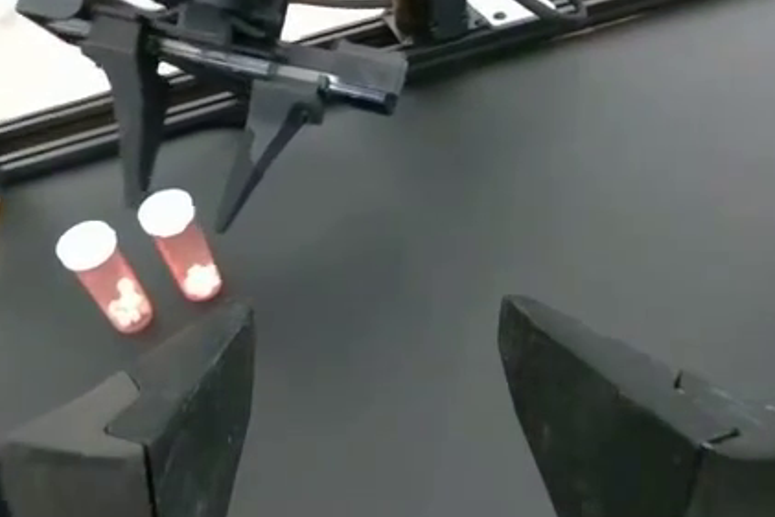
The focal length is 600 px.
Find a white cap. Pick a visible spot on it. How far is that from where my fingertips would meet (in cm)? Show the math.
Where the fingertips would meet: at (377, 318), depth ≈ 10.9 cm
White cap: at (85, 247), depth ≈ 28.3 cm
Ahead = object depth − fingertip depth = 28.3 − 10.9 = 17.4 cm
Right of the fingertips ≈ -12.2 cm
Down from the fingertips ≈ -0.4 cm
Straight-line distance = √(ahead² + right² + down²) = √(17.4² + (-12.2)² + (-0.4)²) = 21.3 cm
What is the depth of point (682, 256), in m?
0.289
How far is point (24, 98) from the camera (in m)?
0.496
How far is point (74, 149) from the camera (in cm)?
42.6
